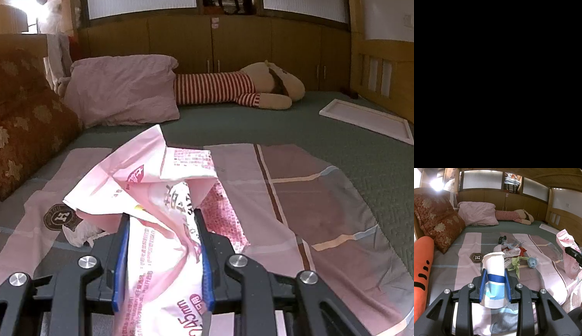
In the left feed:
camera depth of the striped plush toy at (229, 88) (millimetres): 1063
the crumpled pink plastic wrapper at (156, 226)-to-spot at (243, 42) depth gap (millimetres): 1178
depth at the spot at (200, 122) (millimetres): 863
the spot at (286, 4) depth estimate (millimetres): 1204
